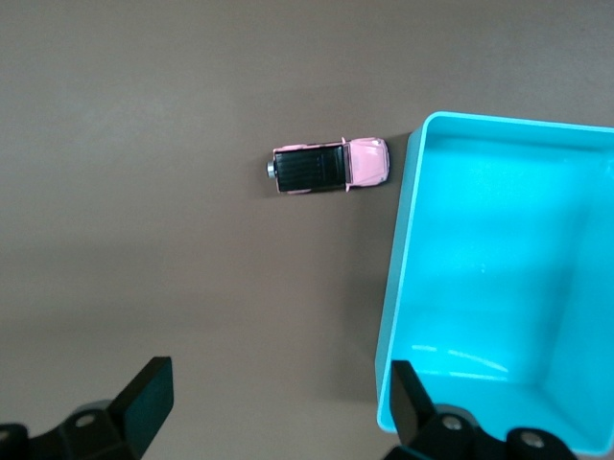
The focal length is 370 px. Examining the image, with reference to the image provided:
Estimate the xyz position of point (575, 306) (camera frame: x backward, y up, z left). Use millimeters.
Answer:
(-420, -85, -304)

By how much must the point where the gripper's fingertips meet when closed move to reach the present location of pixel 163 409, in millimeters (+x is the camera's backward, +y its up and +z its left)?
(22, -9, 45)

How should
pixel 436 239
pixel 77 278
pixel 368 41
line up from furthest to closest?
pixel 77 278 > pixel 436 239 > pixel 368 41

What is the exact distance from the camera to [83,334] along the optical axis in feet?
1.593

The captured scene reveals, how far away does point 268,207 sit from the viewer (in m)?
0.442

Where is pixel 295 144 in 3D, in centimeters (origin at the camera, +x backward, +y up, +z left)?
(-42.6, 10.0, 1.5)

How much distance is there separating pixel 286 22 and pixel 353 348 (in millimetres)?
391

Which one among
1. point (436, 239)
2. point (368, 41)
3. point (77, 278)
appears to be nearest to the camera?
point (368, 41)

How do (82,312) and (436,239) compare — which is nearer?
(436,239)

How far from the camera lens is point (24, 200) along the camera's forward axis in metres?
0.452

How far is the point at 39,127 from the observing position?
43.3 centimetres

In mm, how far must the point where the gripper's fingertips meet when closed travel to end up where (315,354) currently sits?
328

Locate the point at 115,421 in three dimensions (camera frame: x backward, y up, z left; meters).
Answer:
(-0.112, -0.058, 0.059)

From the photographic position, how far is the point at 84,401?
506 millimetres

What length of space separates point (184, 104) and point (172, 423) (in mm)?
421

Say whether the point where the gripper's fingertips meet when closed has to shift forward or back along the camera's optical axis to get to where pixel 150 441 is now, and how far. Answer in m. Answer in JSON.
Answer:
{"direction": "back", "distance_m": 0.034}

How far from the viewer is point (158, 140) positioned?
43.0 centimetres

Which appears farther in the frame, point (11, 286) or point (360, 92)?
point (11, 286)

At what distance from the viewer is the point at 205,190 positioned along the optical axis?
1.443 ft

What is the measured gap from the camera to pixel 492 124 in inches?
12.61

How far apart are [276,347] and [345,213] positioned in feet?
0.638

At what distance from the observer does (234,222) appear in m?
0.447

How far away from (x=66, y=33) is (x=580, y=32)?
55.7 cm

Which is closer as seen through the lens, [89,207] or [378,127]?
[378,127]

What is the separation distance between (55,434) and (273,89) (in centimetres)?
38.1

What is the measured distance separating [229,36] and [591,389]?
0.540 metres

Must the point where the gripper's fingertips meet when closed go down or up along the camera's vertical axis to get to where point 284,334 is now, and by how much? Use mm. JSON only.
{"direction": "down", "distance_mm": 72}
